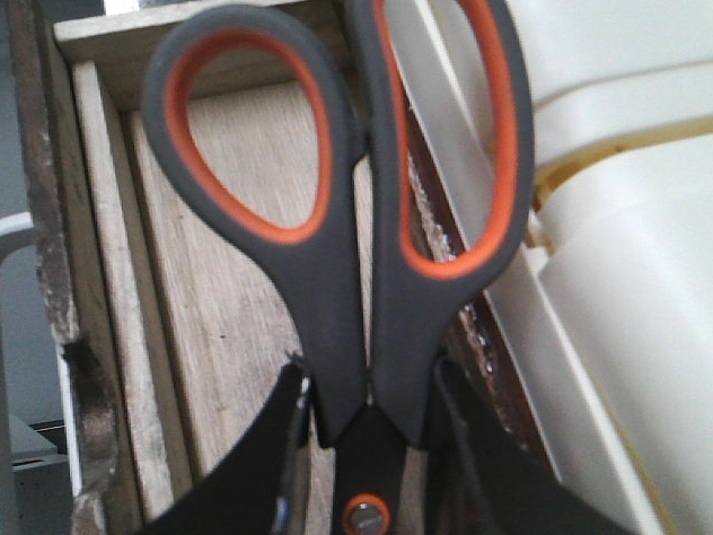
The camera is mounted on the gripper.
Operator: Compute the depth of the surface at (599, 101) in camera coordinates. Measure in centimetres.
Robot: 11.0
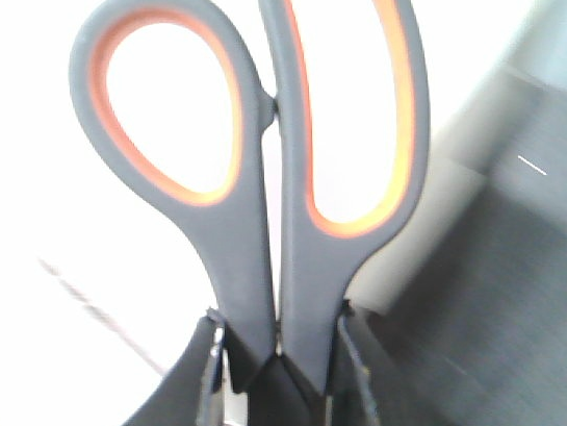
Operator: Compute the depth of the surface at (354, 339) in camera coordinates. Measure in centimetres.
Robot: 9.5
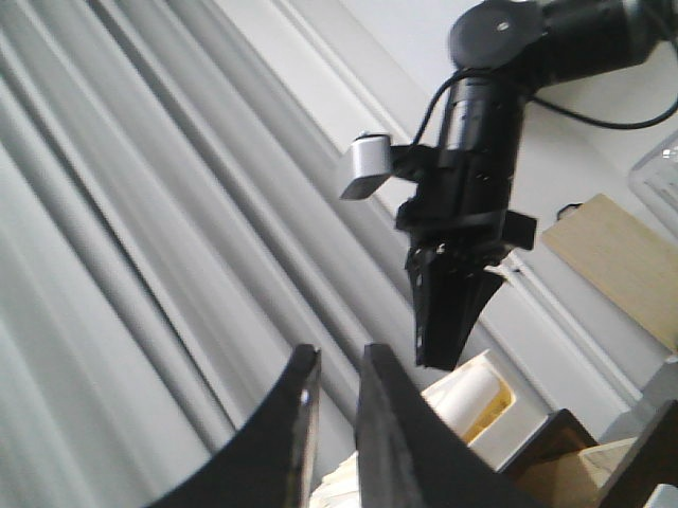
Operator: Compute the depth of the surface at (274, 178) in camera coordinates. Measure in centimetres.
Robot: 119.3
